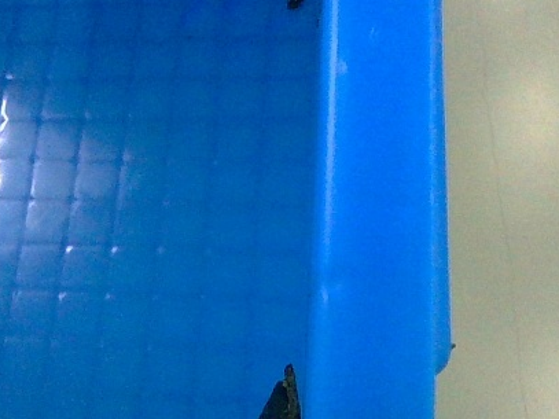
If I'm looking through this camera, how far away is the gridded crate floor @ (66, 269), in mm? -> It's about 242 millimeters away.
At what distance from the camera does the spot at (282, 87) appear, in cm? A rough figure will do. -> Maybe 27 centimeters.
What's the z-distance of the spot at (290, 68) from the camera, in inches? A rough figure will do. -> That's 11 inches.
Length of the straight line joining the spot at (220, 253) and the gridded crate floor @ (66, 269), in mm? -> Estimated: 70 millimeters.
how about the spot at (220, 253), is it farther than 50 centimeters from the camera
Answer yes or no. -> no
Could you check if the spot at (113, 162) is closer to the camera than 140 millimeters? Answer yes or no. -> no
